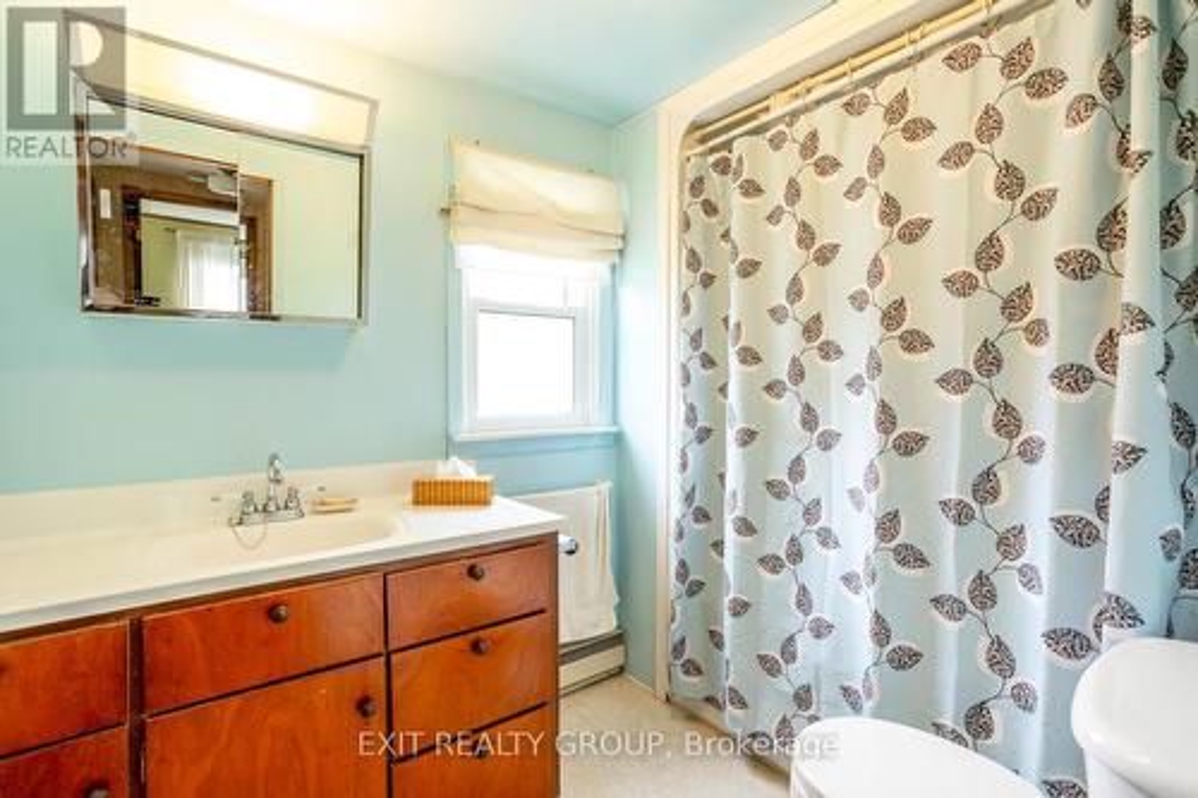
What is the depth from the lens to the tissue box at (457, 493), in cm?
173.2
